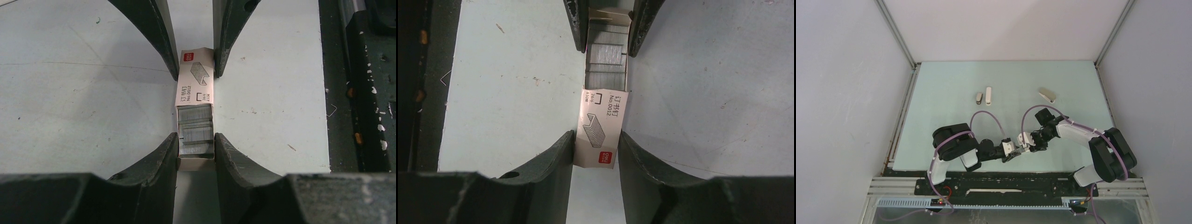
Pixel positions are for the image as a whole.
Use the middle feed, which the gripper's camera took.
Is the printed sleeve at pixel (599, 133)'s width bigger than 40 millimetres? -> nope
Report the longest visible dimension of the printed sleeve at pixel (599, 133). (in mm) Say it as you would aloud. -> fifty-two millimetres
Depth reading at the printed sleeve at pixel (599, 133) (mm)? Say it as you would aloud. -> one hundred thirty millimetres
